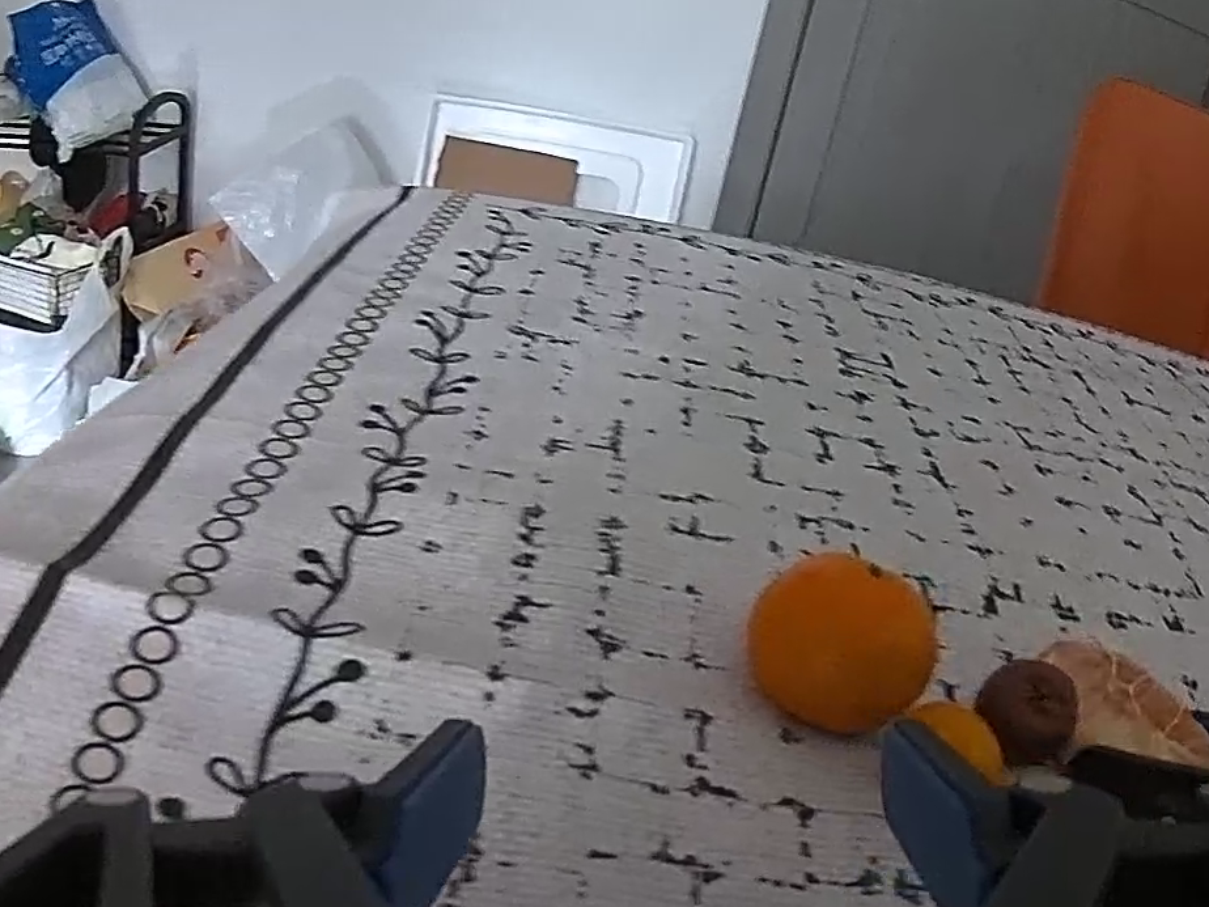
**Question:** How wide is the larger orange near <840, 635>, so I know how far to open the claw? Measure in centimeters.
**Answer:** 4.3 centimeters

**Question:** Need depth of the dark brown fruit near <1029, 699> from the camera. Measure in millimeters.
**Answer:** 219 millimeters

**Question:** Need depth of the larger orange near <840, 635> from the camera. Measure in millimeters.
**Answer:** 209 millimeters

